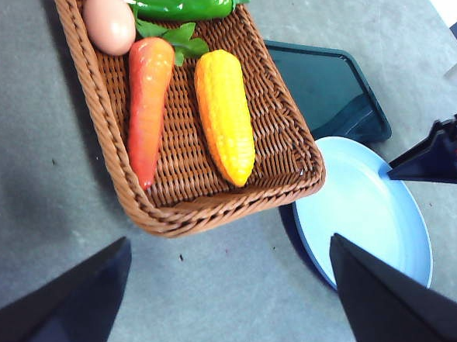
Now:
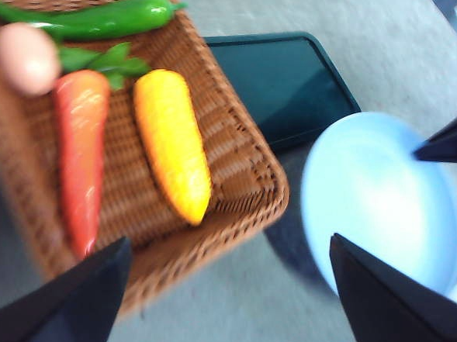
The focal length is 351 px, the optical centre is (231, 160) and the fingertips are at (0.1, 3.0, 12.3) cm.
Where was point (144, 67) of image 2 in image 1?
[205, 48]
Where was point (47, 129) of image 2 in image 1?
[120, 85]
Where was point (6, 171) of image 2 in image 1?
[94, 99]
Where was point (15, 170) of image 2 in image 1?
[100, 100]
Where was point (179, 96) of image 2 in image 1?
[236, 73]
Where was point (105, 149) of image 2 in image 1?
[167, 111]
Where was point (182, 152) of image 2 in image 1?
[233, 121]
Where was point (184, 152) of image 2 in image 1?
[235, 121]
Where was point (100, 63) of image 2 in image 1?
[169, 37]
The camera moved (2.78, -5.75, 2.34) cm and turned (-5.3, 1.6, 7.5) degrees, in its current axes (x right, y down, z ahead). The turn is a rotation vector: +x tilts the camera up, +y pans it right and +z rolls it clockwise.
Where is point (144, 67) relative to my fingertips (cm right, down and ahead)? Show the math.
Same point in image 1: (205, 48)
Lens distortion: small
Corrected for the turn = (205, 48) rotated by (5.3, -1.6, -7.5) degrees = (177, 16)
Shift in y = 16 - 67 = -51 px
Pixels from centre = 16 - 160 = -144 px
Depth = (focal length × move down - pixels from centre × move ahead) / shift = (351 × (-5.75) - (-144) × 2.34) / (-51) = (-2018.25 - (-336.96)) / (-51) = -1681.29 / (-51) = 33.0 cm
Right of the camera = (x - centre x) × depth / focal length = (144 - 231) × 33.0 / 351 = -8.2 cm
Down from the camera = (y - centre y) × depth / focal length = (67 - 160) × 33.0 / 351 = -8.7 cm
From the fingertips = (right, down, depth) - fingertips = (-8.2, -8.7, 33.0) - (0.1, 3.0, 12.3) = (-8.3, -11.7, 20.7) cm
Between the fingers? no
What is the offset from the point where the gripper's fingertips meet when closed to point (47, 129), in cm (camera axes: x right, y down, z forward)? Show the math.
Same point in image 1: (120, 85)
Lens distortion: small
Corrected for the turn = (120, 85) rotated by (5.3, -1.6, -7.5) degrees = (95, 66)
Shift in y = 66 - 129 = -63 px
Pixels from centre = 66 - 160 = -94 px
Depth = (focal length × move down - pixels from centre × move ahead) / shift = (351 × (-5.75) - (-94) × 2.34) / (-63) = (-2018.25 - (-219.96)) / (-63) = -1798.29 / (-63) = 28.5 cm
Right of the camera ≈ -14.7 cm
Down from the camera ≈ -2.5 cm
From the fingertips = (right, down, depth) - fingertips = (-14.7, -2.5, 28.5) - (0.1, 3.0, 12.3) = (-14.8, -5.5, 16.2) cm
Between the fingers? no
